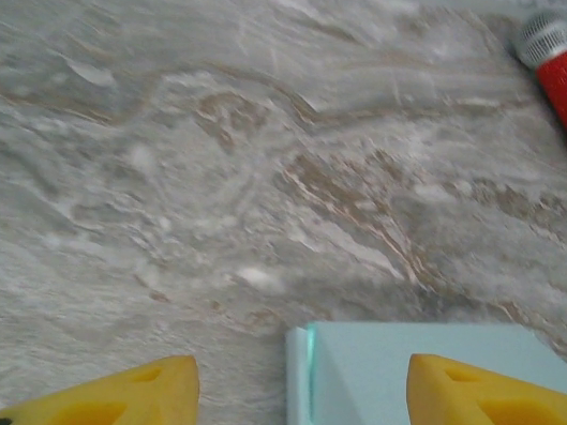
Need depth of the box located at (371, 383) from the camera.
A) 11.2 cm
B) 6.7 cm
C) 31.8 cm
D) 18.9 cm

D

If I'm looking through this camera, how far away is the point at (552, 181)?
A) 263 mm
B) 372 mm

B

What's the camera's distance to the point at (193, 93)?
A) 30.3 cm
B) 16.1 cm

A

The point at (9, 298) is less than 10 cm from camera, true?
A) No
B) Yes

A

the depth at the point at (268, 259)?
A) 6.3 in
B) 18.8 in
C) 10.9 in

C

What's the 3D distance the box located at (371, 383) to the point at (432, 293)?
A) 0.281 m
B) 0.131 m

B

